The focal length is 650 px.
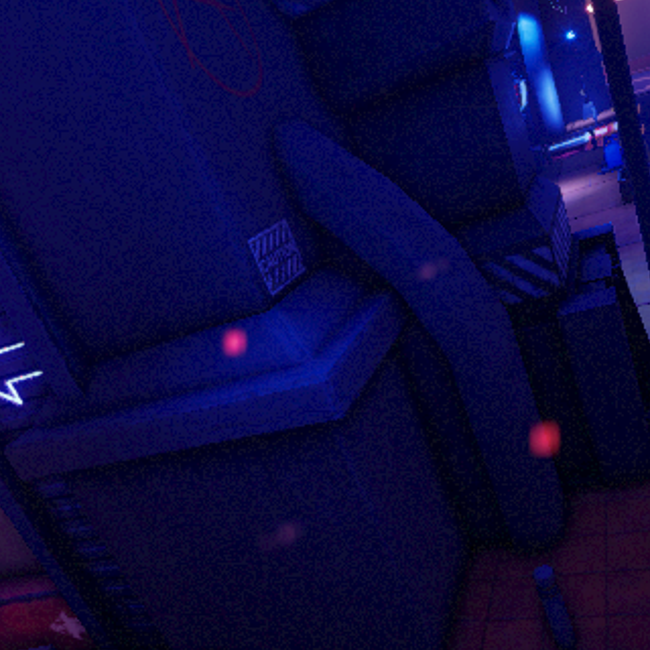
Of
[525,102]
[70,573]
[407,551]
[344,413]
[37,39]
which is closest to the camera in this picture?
[344,413]

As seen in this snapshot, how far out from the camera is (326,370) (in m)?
5.91

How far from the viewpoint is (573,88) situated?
50567mm

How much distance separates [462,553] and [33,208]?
665 centimetres

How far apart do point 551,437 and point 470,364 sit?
8.31 ft

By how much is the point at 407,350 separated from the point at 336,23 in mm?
4179

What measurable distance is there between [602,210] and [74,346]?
20.7 m

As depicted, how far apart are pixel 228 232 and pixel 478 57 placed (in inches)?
167

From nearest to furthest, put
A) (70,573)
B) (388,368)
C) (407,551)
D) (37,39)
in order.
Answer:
1. (37,39)
2. (407,551)
3. (388,368)
4. (70,573)

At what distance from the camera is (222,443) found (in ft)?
21.5

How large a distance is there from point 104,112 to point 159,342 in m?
2.34

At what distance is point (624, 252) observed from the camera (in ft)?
59.1

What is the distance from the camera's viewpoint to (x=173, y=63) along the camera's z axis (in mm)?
6200

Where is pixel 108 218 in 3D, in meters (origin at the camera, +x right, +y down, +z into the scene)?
(-2.15, -1.03, 6.85)

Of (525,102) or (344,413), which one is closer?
(344,413)

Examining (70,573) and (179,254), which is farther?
(70,573)

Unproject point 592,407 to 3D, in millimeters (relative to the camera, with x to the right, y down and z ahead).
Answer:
(3674, 1152, 8596)

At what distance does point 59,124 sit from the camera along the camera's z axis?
6.62 meters

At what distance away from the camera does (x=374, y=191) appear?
7.48 m

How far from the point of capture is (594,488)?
898 centimetres

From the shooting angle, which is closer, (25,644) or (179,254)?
(179,254)

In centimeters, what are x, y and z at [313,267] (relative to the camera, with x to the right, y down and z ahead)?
(-10, -63, 766)

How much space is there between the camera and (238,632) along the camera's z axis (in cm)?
813
